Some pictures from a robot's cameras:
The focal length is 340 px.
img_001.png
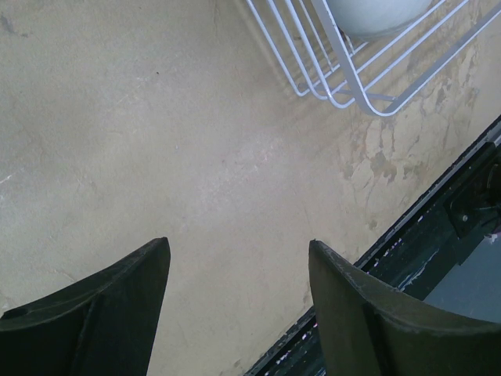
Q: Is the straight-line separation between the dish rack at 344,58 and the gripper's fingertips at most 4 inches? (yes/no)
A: no
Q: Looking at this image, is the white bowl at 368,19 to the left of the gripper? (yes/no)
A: no
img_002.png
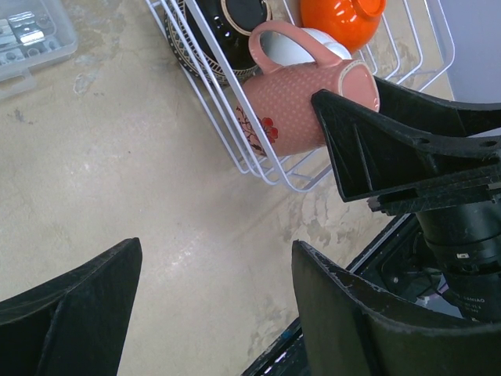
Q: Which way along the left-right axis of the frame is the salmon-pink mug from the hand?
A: right
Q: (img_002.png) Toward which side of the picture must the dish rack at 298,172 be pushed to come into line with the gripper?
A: left
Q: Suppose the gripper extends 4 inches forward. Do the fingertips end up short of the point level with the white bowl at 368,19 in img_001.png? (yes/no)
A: yes
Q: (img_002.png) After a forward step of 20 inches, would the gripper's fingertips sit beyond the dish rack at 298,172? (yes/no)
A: yes
